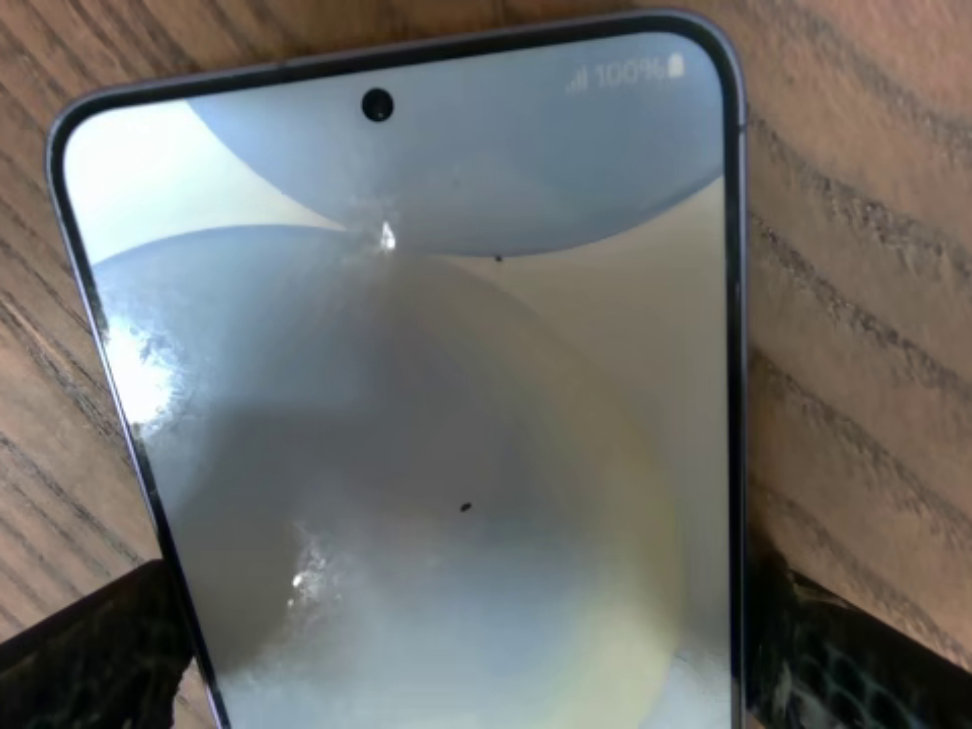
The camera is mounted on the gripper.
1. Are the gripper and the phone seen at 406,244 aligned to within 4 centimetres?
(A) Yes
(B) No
(B) No
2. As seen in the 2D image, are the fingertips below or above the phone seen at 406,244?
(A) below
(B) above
(A) below
